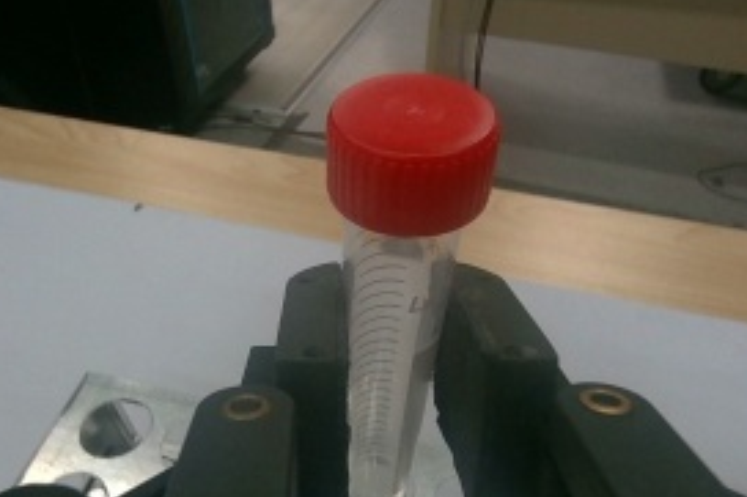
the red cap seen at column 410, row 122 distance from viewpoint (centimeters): 6.6
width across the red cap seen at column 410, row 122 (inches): 0.7
